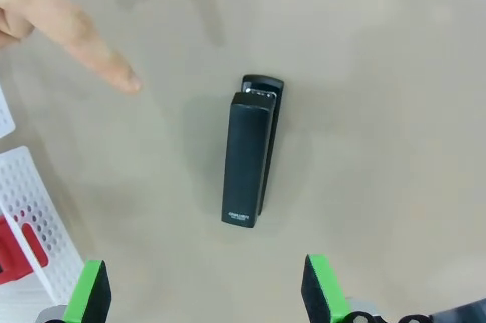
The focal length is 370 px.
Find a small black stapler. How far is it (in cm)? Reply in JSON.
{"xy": [255, 105], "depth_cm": 23.4}
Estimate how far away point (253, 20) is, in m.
0.267
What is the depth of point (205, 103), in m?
0.302
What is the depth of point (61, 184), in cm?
37.6
